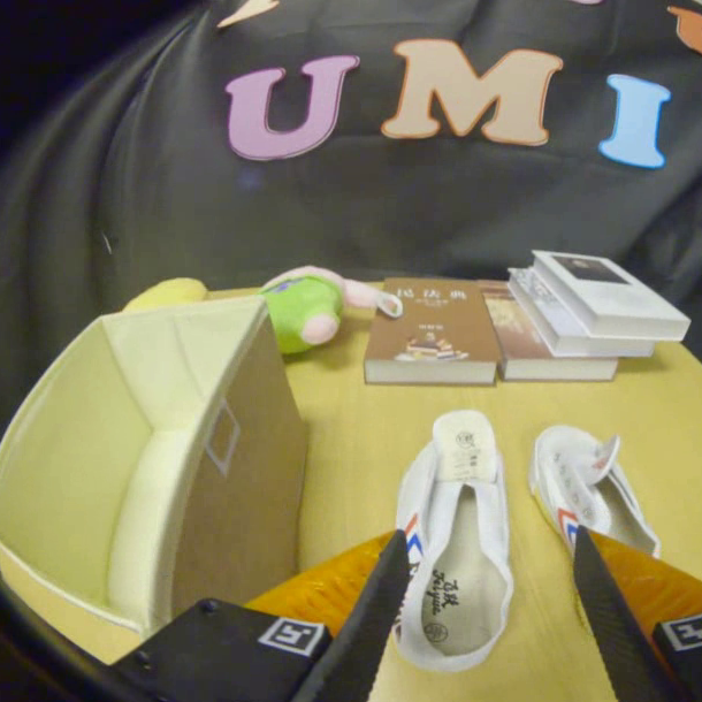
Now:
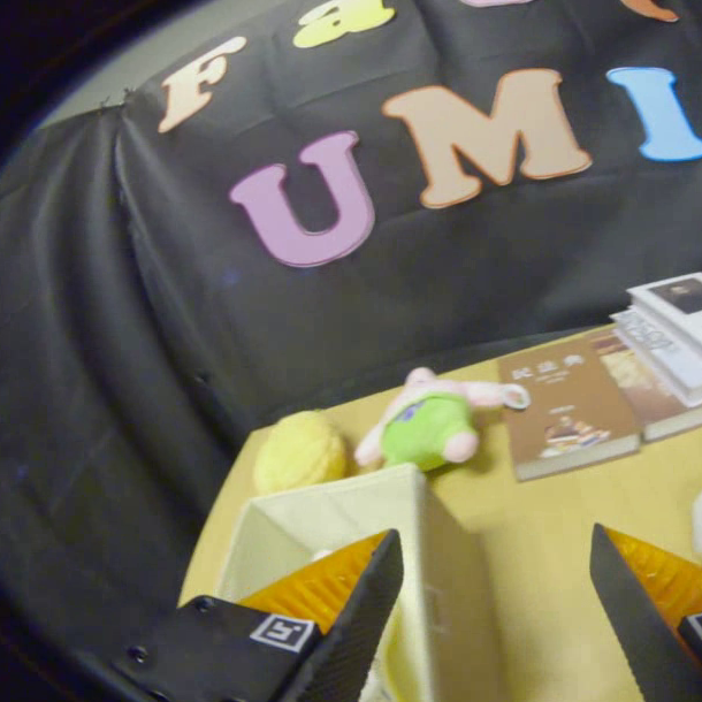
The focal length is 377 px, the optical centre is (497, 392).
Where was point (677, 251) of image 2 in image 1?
[592, 239]
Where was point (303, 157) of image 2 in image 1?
[305, 67]
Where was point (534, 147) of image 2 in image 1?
[503, 113]
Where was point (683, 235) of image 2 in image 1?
[603, 228]
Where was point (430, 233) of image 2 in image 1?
[376, 158]
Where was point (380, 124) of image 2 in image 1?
[384, 58]
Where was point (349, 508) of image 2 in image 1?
[187, 342]
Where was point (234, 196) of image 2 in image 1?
[229, 86]
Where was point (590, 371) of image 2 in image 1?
[470, 306]
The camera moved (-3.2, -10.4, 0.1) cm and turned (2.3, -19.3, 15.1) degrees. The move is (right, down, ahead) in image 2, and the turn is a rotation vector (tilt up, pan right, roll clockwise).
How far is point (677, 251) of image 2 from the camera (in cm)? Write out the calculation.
Same point in image 1: (592, 239)
Lens distortion: too large to triangulate
Depth ≈ 77.5 cm
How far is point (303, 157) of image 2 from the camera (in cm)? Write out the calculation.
Same point in image 1: (305, 67)
Lens distortion: too large to triangulate
Depth ≈ 57.4 cm
